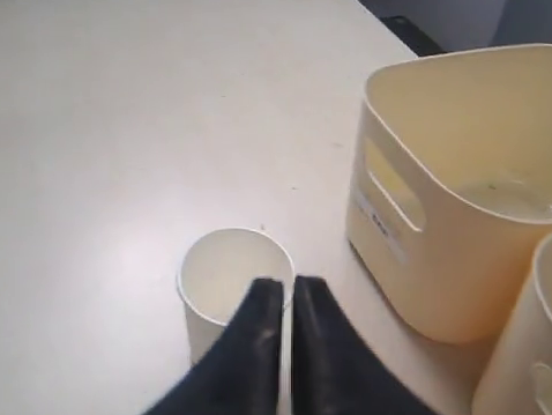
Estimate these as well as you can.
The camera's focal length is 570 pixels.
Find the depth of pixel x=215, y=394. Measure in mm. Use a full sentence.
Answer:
Pixel x=215, y=394 appears at a camera distance of 76 millimetres.
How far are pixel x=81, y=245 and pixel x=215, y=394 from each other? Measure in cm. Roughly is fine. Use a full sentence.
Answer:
Measured in 3D, the distance from pixel x=81, y=245 to pixel x=215, y=394 is 42 centimetres.
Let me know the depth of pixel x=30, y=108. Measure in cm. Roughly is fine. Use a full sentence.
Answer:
Pixel x=30, y=108 appears at a camera distance of 60 centimetres.
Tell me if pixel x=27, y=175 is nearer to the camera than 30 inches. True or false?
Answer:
True
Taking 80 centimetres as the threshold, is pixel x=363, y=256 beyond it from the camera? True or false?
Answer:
False
